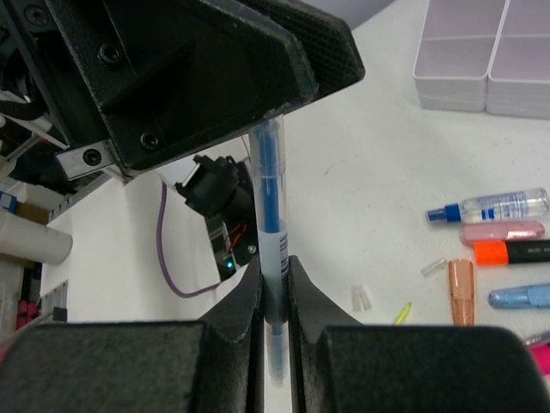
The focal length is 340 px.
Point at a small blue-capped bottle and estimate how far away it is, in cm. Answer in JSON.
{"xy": [522, 204], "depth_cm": 38.8}
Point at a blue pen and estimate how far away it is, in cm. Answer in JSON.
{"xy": [526, 296], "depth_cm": 36.4}
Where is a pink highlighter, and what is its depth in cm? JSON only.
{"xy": [503, 230], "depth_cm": 39.8}
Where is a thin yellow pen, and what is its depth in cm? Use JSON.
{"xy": [398, 320], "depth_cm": 3.4}
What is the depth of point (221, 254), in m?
0.593
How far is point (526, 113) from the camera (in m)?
0.441
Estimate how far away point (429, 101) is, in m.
0.502
